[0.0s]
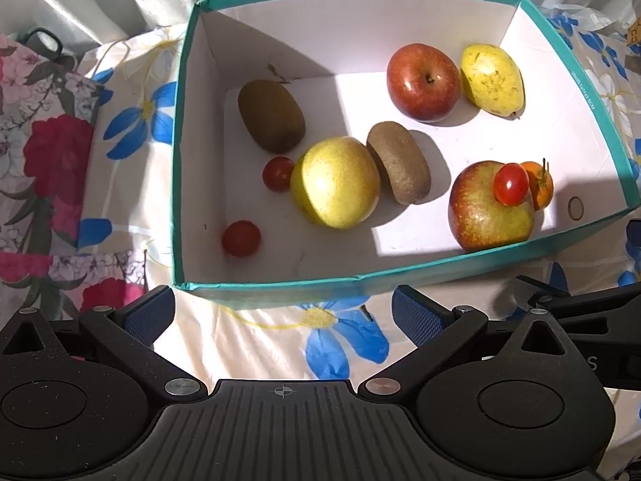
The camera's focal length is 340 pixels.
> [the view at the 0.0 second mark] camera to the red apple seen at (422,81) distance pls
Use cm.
24.0
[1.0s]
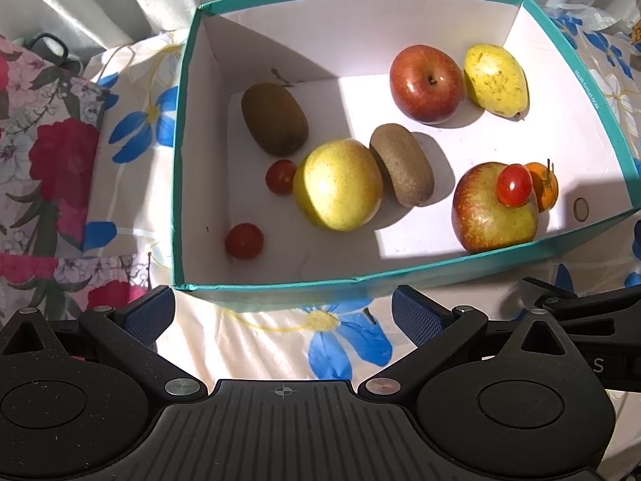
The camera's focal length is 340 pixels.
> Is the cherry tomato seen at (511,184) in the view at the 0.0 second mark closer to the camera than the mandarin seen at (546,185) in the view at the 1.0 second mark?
Yes
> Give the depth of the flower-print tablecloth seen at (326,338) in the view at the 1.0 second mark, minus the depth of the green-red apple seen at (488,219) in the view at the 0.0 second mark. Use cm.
3.5
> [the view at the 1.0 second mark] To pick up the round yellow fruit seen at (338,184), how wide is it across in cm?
5.8
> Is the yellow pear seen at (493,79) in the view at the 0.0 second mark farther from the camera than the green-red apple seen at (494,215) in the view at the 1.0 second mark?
Yes
